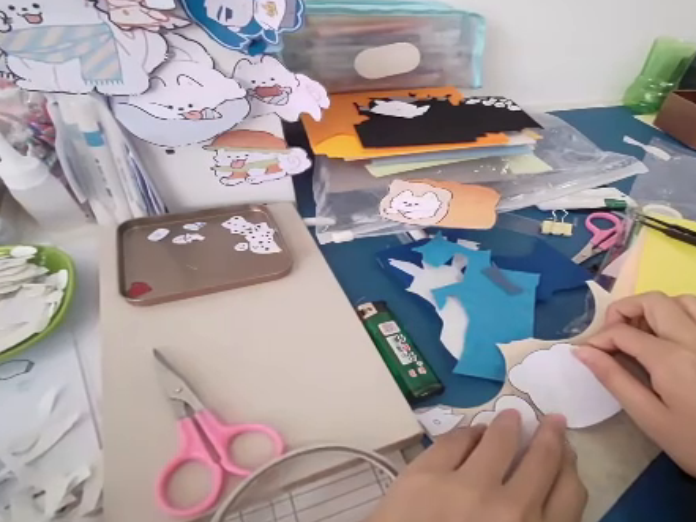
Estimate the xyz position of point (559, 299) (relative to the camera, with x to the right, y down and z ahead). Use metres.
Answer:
(0.149, 0.037, 0.339)

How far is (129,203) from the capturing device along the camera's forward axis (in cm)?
39.9

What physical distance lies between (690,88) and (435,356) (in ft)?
2.119

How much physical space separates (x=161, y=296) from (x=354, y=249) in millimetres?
132

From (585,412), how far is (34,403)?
0.288 metres

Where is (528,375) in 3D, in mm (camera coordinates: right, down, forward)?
(102, 86, 280)

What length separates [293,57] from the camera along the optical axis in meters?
0.433

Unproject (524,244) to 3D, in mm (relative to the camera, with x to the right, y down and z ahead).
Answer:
(142, -17, 386)

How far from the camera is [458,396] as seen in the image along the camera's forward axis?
0.940 feet

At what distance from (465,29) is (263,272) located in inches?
14.29

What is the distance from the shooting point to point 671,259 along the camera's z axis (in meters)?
0.312

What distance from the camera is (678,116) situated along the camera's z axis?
537 millimetres

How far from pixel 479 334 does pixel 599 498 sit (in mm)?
120

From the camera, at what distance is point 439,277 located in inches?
13.49

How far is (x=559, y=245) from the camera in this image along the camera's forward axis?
0.385 meters

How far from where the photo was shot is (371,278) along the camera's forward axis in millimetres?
356

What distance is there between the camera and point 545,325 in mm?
324
